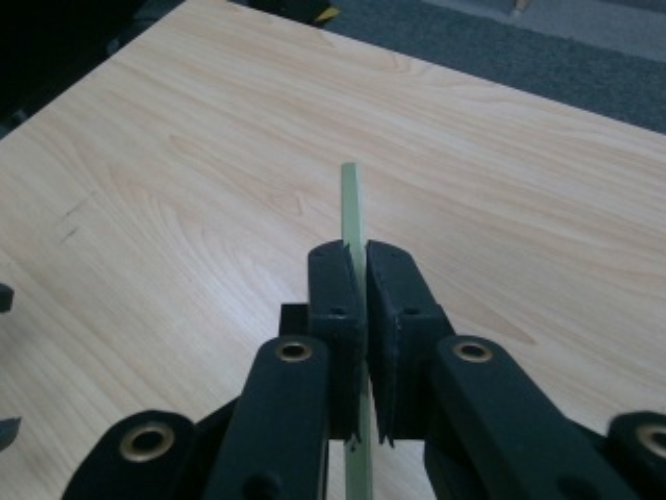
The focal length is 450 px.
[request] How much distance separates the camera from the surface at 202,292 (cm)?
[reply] 30.2 centimetres.
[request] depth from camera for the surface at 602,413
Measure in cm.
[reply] 23.3 centimetres.
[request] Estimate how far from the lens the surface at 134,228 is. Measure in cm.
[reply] 34.1 centimetres.
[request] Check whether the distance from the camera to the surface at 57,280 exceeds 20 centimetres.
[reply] Yes.
